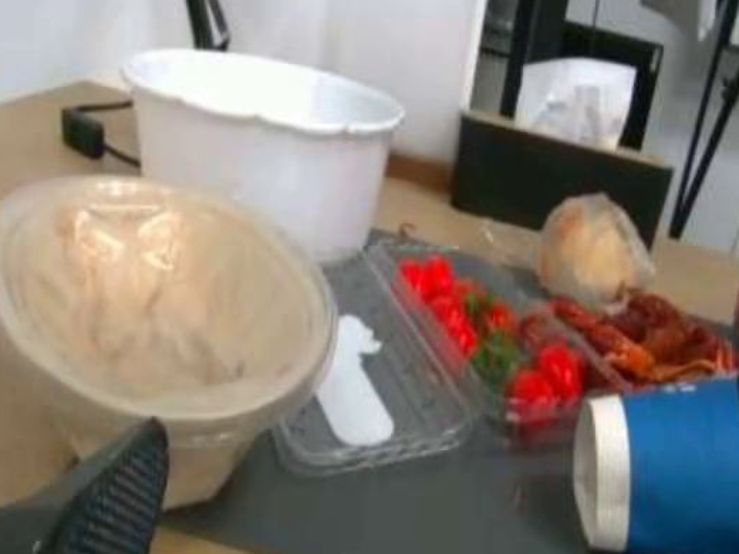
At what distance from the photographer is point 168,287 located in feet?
1.240

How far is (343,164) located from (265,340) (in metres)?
0.191

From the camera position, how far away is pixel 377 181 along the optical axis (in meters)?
0.540

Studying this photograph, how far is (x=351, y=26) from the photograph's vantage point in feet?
2.599

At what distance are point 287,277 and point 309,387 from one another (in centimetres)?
9.2

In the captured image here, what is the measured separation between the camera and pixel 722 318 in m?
0.621

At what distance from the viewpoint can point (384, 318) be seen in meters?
0.440

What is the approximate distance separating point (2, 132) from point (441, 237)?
422mm

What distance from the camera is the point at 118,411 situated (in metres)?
0.220

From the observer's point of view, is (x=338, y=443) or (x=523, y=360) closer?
(x=338, y=443)

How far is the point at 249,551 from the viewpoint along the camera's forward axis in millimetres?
275

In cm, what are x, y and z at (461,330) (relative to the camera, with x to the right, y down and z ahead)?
(5.8, 2.6, 42.7)

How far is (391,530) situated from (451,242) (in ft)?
1.240

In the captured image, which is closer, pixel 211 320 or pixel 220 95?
pixel 211 320

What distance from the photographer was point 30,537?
0.277 ft

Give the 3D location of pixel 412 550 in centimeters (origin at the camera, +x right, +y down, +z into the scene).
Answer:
(1.9, 8.9, 29.1)

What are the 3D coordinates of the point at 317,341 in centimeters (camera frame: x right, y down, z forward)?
(-2.0, 2.0, 28.0)

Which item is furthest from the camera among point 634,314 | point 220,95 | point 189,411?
point 220,95

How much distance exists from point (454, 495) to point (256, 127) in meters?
0.234

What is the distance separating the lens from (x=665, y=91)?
2659 millimetres

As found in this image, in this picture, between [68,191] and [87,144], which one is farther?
[87,144]

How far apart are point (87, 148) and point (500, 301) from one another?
16.37 inches

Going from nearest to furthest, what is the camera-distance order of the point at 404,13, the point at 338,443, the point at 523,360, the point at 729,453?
the point at 729,453
the point at 338,443
the point at 523,360
the point at 404,13
